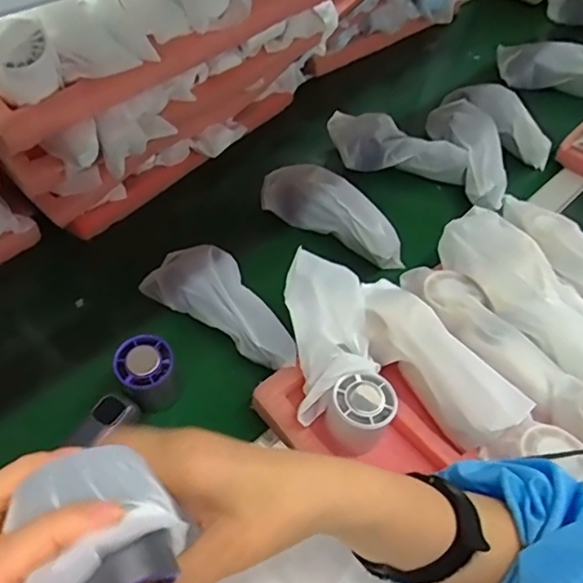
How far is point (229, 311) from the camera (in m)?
0.552
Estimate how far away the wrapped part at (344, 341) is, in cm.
50.7
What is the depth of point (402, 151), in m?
0.732
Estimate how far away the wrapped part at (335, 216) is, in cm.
66.5
